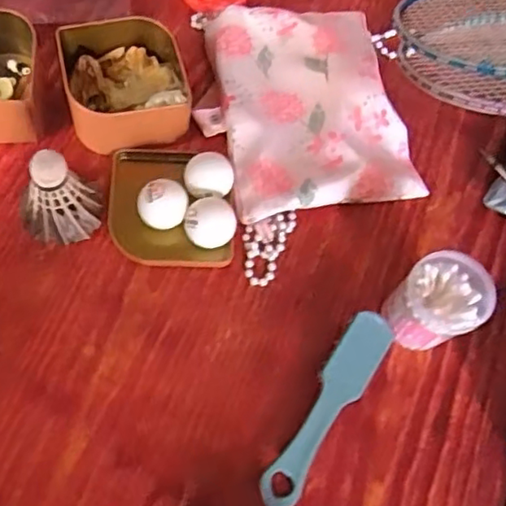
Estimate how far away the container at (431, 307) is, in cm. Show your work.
Edge pixels: (388, 326), (491, 276)
Real size ≈ 8.2 cm
Apparent size = √((491 - 388)² + (326 - 276)²) = 114 px
Focal length ≈ 620 px
Depth = focal length · real size / apparent size = 620 · 8.2 / 114 = 44.6 cm
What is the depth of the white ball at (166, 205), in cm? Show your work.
Edge pixels: (162, 178), (162, 232)
Real size ≈ 4.3 cm
Apparent size = 232 - 178 = 54 px
Depth = focal length · real size / apparent size = 620 · 4.3 / 54 = 49.4 cm
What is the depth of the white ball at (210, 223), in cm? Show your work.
Edge pixels: (183, 224), (237, 224)
Real size ≈ 4.3 cm
Apparent size = 237 - 183 = 54 px
Depth = focal length · real size / apparent size = 620 · 4.3 / 54 = 49.4 cm
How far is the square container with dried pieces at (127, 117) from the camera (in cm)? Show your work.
Edge pixels: (114, 18), (136, 148)
Real size ≈ 11.3 cm
Apparent size = √((136 - 114)² + (148 - 18)²) = 132 px
Depth = focal length · real size / apparent size = 620 · 11.3 / 132 = 53.1 cm
